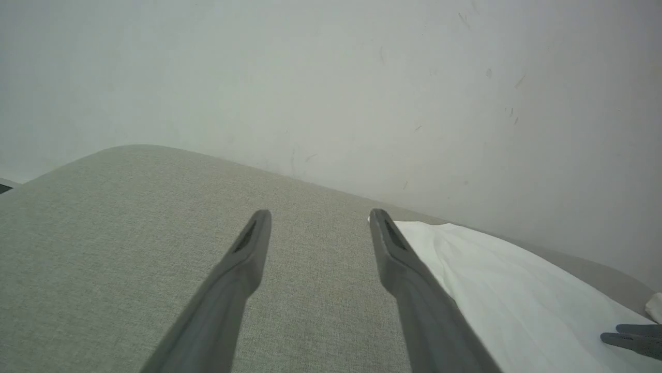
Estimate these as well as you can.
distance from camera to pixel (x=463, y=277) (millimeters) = 288
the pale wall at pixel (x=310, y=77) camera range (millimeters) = 485
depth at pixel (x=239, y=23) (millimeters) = 451
